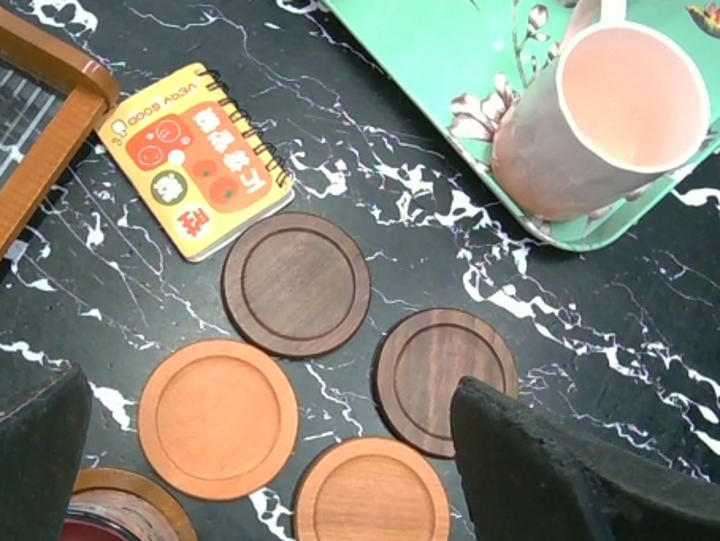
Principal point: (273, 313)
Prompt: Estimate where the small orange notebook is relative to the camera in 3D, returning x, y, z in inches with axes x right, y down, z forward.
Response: (-1.8, -3.7, 14.7)

